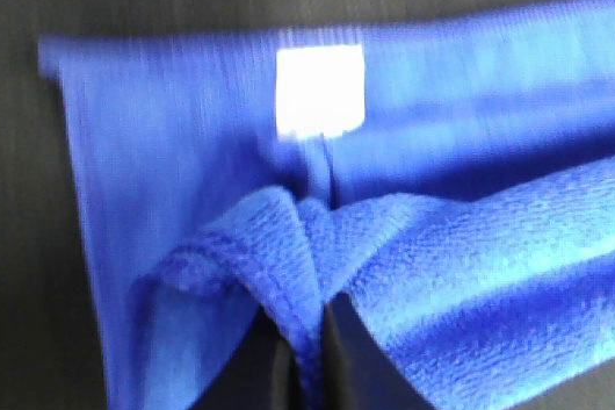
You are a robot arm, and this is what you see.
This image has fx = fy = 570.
Is the white label's width bigger than 6 cm? Return a boolean.

False

What's the depth of the cloth in this frame? [centimeters] Roughly is fine.

17 cm.

